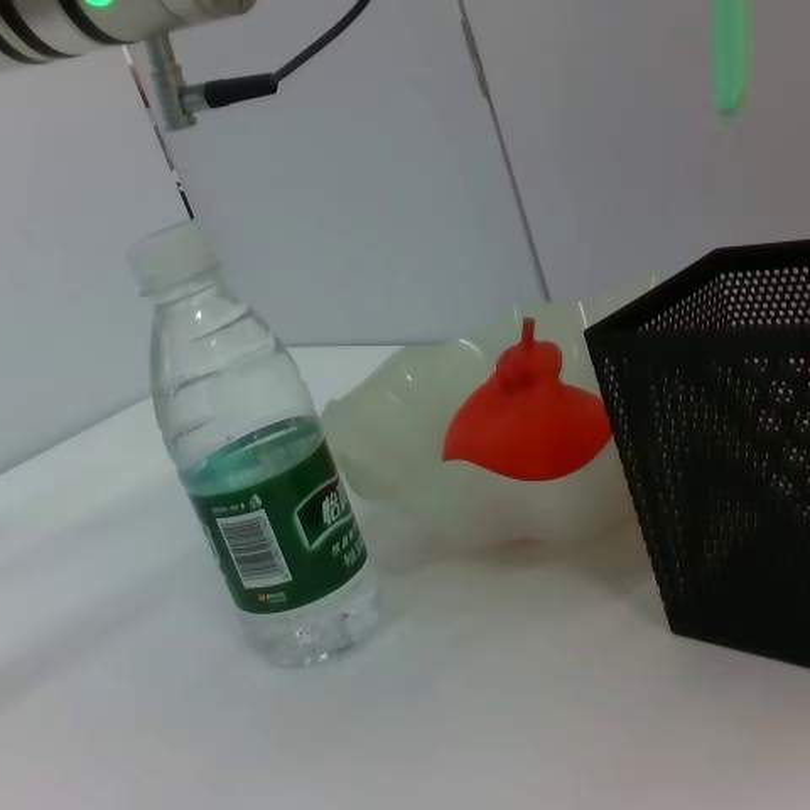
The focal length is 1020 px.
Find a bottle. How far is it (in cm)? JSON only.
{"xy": [255, 490], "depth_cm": 38.4}
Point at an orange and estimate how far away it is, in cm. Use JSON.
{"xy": [527, 414], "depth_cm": 42.9}
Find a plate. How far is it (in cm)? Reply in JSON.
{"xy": [405, 439], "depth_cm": 52.2}
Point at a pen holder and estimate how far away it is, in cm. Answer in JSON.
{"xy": [726, 458], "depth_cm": 29.2}
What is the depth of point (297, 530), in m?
0.388
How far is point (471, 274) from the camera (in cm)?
72.0
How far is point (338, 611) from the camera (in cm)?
40.3
